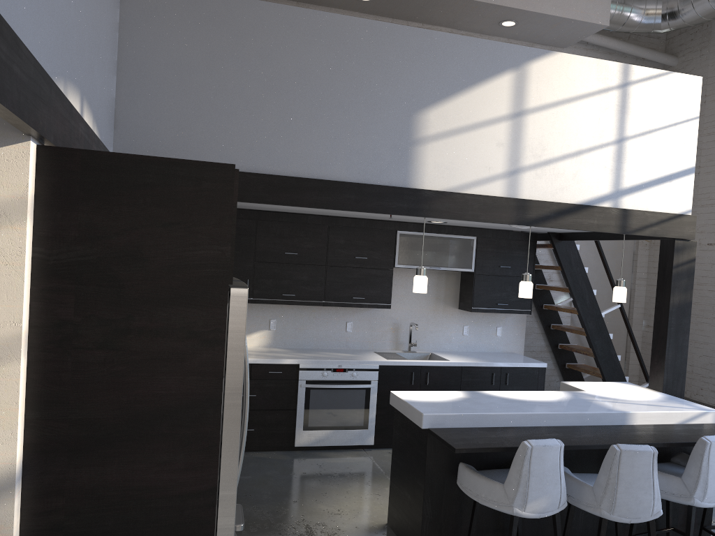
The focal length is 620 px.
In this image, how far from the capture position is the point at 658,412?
4.28 meters

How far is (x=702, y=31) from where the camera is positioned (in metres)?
7.47

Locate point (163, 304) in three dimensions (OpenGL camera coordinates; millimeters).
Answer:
(-647, -90, -2061)

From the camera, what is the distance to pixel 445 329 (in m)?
6.97

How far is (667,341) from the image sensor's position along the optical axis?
16.3 ft

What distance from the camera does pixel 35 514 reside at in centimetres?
199

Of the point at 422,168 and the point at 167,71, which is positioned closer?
the point at 167,71

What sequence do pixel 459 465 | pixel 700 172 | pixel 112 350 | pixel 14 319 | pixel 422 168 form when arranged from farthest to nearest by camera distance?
1. pixel 700 172
2. pixel 422 168
3. pixel 459 465
4. pixel 112 350
5. pixel 14 319

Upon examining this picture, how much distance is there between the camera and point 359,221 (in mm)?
6286

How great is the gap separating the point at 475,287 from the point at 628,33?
406 cm

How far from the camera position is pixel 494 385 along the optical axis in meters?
6.42

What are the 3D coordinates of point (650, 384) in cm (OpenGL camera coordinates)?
(241, -88, -510)

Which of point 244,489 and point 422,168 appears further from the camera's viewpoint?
point 244,489

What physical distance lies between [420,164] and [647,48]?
504cm

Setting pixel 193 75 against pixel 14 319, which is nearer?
pixel 14 319

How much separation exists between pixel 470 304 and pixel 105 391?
16.8 ft

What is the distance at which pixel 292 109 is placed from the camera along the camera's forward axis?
406cm

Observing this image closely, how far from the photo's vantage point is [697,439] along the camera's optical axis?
395 centimetres

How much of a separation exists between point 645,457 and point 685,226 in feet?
7.49

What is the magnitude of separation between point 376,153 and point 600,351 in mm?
4046

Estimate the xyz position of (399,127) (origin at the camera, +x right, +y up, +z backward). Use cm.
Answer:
(29, 104, -426)

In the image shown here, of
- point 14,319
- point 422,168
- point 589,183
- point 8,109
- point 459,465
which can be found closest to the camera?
point 8,109

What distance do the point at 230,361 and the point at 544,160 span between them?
3.26m
